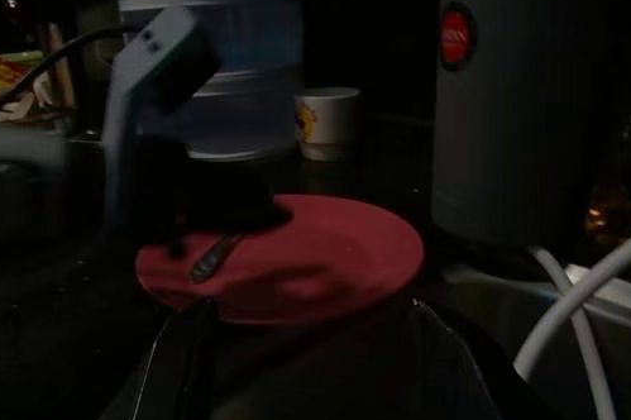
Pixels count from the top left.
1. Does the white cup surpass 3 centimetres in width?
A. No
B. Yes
B.
